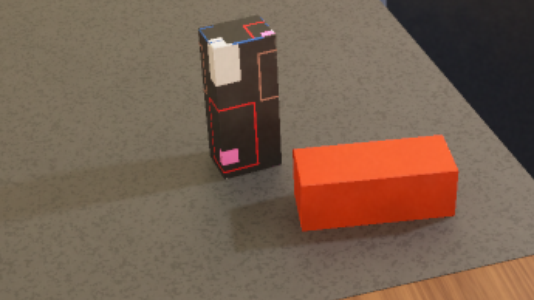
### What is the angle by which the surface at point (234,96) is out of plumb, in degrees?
0°.

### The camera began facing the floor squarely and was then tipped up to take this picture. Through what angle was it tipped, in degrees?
55°.

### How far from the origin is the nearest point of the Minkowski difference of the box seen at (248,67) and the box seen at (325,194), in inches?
1.5in.

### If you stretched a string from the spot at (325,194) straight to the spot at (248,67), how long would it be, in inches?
4.4in.

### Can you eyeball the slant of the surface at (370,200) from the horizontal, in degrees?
90°.

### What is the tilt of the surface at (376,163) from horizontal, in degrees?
0°.

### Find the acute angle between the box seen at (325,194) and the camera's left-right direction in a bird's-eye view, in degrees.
6°.

